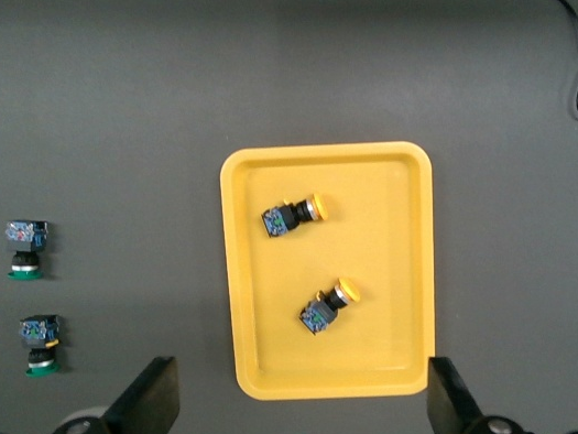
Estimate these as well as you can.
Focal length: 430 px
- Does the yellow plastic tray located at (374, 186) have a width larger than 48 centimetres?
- No
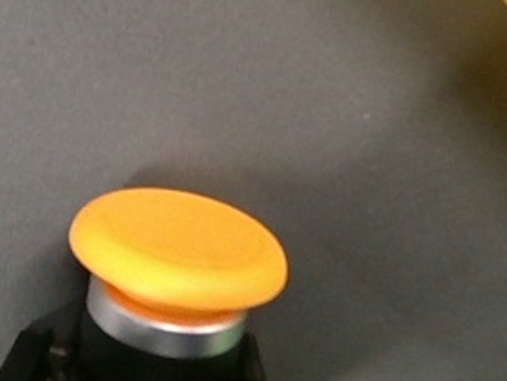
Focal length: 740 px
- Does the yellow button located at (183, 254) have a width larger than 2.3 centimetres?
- Yes
